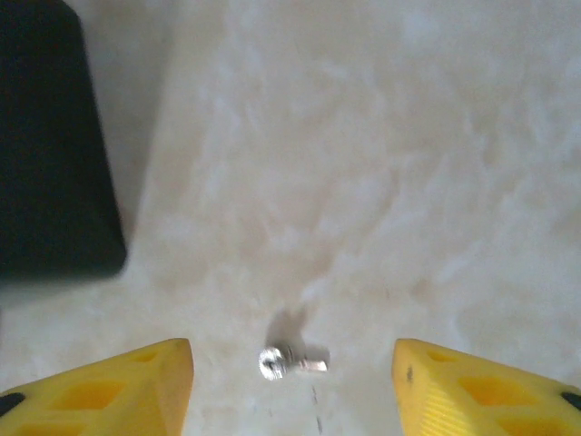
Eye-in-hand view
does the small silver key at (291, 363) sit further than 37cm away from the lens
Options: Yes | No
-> No
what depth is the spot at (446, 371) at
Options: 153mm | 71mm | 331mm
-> 71mm
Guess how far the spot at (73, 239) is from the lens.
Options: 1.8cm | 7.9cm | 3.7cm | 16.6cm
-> 16.6cm
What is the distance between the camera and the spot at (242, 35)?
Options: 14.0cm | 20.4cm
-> 20.4cm
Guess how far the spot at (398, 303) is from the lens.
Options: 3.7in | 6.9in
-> 6.9in
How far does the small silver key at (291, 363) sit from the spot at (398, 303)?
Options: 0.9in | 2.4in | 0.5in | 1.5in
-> 2.4in
